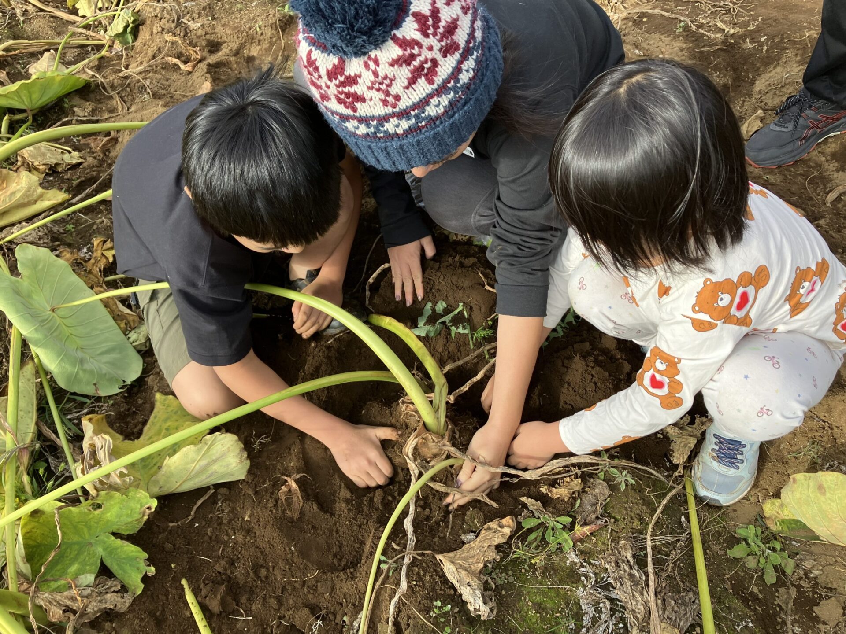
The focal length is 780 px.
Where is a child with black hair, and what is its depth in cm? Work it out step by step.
Pixel: (231, 241)
Opposite edges: (211, 92), (353, 481)
Span in pixels = sqrt((353 - 211)**2 + (481 - 92)**2) = 414 px
Real span ~ 52.0 cm
Depth = focal length * real span / span in pixels = 780 * 52.0 / 414 = 98.0 cm
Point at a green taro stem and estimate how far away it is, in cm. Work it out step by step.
Pixel: (332, 312)
Opposite edges: (58, 305), (434, 410)
Span in pixels = sqrt((434 - 58)**2 + (410 - 305)**2) = 390 px
Real span ~ 46.8 cm
Depth = focal length * real span / span in pixels = 780 * 46.8 / 390 = 93.6 cm
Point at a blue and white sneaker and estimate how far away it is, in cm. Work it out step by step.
Pixel: (724, 468)
Opposite edges: (709, 503), (738, 440)
Span in pixels = sqrt((738 - 709)**2 + (503 - 440)**2) = 69 px
Real span ~ 9.1 cm
Depth = focal length * real span / span in pixels = 780 * 9.1 / 69 = 102.9 cm
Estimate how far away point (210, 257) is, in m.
0.958
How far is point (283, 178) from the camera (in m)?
0.850
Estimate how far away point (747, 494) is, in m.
1.079
